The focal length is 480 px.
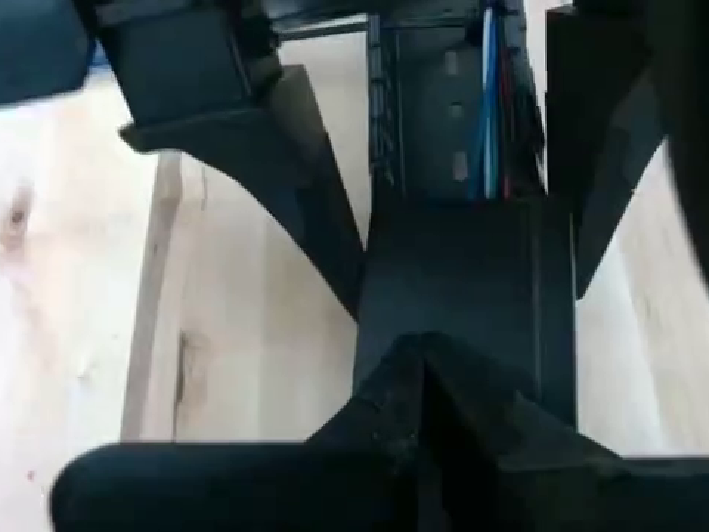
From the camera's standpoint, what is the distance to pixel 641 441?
0.438 feet

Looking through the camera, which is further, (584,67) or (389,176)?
(389,176)

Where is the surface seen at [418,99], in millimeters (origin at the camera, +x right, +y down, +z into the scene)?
(17, -43, 124)

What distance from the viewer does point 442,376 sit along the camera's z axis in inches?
3.21

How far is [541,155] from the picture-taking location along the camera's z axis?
0.12 meters

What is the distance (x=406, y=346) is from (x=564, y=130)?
6.2 centimetres

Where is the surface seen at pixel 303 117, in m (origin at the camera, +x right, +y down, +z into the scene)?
(-0.012, -0.034, 0.110)

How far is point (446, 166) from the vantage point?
11.7 centimetres

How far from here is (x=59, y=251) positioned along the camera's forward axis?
159 mm

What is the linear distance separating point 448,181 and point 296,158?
38mm

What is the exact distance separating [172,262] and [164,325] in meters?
0.02

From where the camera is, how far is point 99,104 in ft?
0.58

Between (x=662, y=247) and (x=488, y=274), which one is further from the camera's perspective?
(x=662, y=247)

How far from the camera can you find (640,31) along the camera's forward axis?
0.264ft

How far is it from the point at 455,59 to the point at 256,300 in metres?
0.09

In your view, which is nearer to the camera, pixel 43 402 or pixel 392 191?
pixel 392 191

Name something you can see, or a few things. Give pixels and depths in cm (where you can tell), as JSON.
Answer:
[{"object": "flat bar", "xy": [467, 281], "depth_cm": 10.6}, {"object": "slotted bar", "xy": [386, 148], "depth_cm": 12.2}, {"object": "cables", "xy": [492, 104]}]

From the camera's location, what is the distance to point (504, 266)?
105 mm
